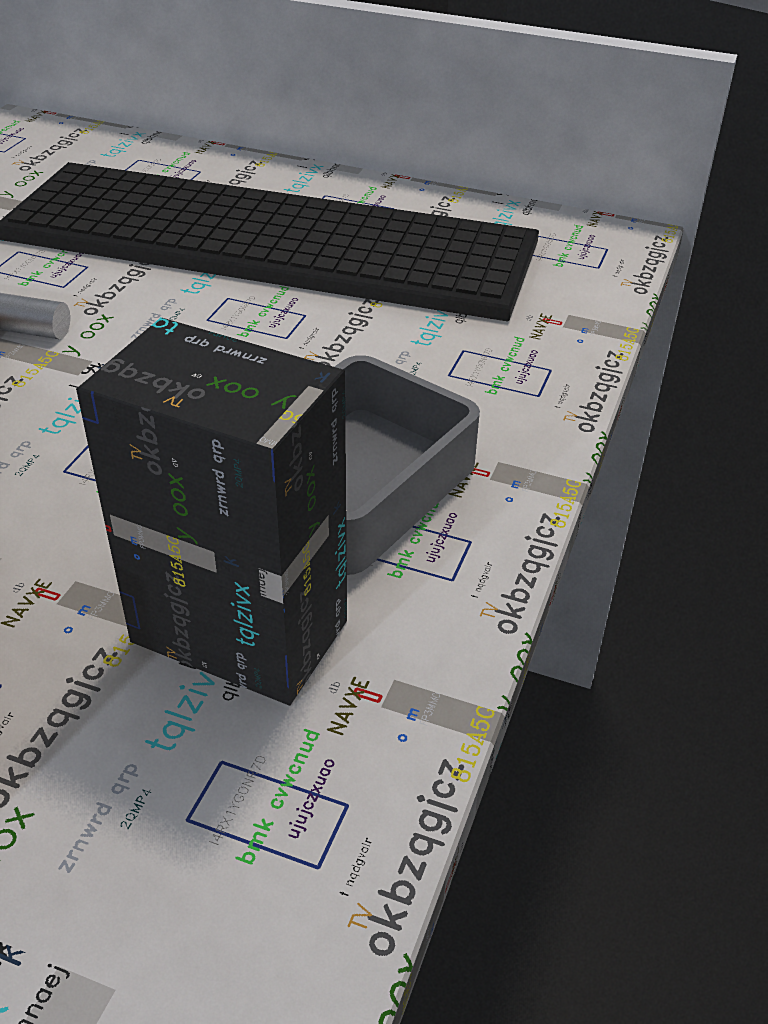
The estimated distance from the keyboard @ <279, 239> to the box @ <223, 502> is 0.47 m.
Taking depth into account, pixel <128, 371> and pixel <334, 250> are 0.42 m apart.
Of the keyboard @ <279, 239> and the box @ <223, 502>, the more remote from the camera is the keyboard.
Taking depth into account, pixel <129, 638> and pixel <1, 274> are 0.42 m apart.
